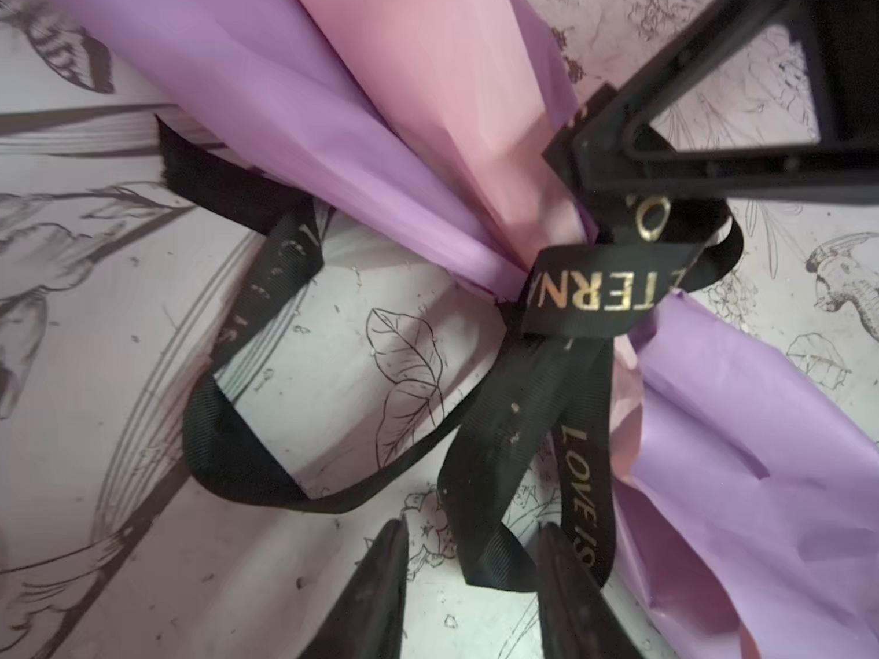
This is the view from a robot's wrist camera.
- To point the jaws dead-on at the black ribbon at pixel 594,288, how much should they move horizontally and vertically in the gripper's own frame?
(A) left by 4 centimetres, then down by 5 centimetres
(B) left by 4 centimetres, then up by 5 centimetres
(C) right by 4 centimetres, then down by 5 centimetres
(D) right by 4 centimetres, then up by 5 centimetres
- (D)
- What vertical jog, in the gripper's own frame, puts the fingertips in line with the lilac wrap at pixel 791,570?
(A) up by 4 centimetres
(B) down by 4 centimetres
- (B)
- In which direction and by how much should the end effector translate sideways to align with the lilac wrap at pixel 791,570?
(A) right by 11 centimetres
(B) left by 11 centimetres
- (A)
